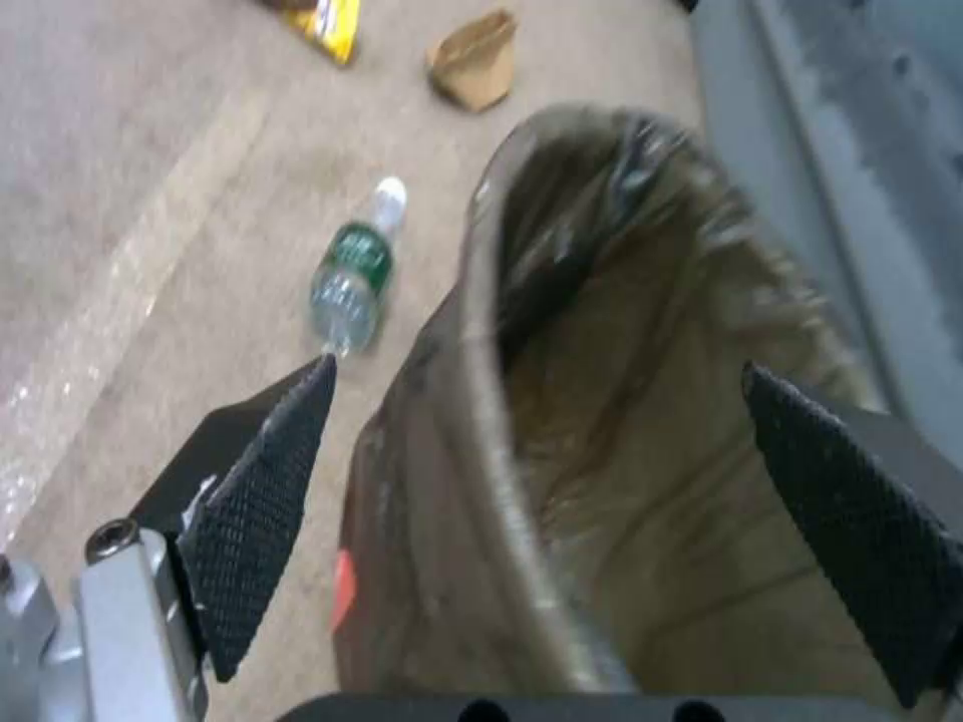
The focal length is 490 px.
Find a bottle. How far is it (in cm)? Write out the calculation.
Location: (354, 283)
Opposite edges: (323, 256), (391, 272)
Apparent size = √((391 − 323)² + (272 − 256)²) = 70 px
True size ≈ 5.2 cm
Depth = focal length × true size ÷ apparent size = 490 × 5.2 ÷ 70 = 36.4 cm
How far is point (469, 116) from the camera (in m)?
0.609
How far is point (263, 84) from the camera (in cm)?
46.1
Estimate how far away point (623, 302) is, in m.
0.293
